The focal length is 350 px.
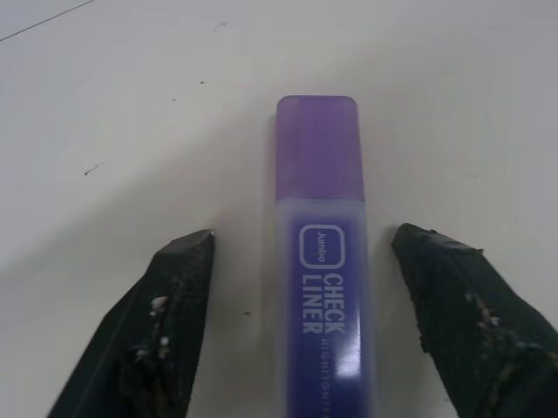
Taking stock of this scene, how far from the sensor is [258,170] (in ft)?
0.372

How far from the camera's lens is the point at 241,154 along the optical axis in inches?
4.53

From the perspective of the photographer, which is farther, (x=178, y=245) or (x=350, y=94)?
(x=350, y=94)

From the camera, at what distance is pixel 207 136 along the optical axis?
117 millimetres

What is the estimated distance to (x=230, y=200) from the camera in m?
0.110

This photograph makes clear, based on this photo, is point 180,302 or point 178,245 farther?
point 178,245

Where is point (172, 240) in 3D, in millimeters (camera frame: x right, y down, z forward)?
(-31, 9, 100)

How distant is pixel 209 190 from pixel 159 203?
0.016 metres

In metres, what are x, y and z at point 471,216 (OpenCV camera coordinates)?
(0.061, 0.002, 0.109)

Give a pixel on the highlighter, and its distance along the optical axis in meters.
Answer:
(318,174), 0.097 meters

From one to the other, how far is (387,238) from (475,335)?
0.148 feet

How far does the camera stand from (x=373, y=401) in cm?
8.4

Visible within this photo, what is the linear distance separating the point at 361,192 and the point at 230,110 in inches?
2.19

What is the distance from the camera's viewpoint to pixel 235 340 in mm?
95

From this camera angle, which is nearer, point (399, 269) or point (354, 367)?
point (354, 367)

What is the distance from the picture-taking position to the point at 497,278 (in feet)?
0.223

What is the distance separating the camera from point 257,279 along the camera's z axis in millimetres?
101
